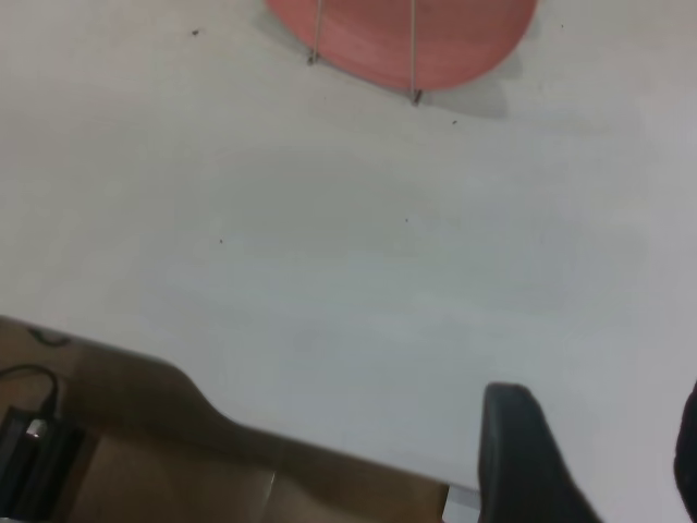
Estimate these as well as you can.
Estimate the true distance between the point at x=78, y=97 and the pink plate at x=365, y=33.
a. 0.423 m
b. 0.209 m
b.
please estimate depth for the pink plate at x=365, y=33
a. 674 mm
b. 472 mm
b.
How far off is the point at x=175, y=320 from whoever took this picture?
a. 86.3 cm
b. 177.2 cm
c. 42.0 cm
c.
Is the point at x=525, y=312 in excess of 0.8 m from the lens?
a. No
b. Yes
a.
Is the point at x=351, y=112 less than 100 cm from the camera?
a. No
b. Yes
b.
